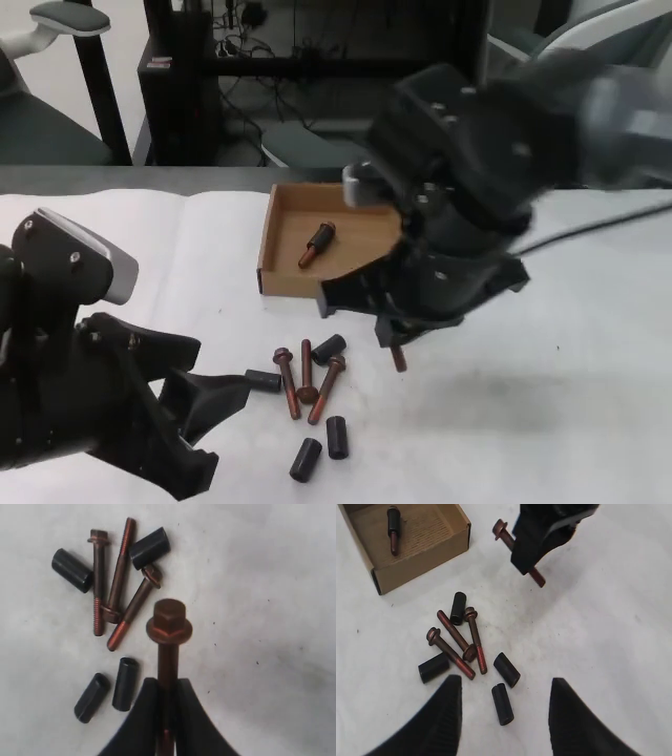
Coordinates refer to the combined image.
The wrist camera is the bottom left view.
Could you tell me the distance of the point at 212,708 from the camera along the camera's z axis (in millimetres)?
227

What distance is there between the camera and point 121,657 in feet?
0.763

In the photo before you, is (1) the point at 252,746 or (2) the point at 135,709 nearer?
(2) the point at 135,709

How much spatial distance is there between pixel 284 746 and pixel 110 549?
0.221 meters

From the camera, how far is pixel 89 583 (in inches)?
8.73

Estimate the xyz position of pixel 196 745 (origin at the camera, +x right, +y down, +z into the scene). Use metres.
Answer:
(0.007, 0.037, 0.077)

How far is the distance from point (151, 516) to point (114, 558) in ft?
0.150

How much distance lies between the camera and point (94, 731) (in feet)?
0.827

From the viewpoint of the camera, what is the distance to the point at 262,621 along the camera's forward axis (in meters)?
0.204

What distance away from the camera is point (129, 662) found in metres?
0.224

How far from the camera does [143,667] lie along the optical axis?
23.1 centimetres

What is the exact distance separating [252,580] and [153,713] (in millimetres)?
140

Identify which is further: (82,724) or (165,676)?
(82,724)

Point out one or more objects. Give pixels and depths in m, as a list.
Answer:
- copper bolt [169,627]: 0.088 m

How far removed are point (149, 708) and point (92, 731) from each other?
19.0 centimetres

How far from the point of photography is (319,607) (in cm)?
19.6

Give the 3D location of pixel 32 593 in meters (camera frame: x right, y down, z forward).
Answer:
(-0.124, -0.022, 0.234)

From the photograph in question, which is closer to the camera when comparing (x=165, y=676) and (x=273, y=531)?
(x=165, y=676)
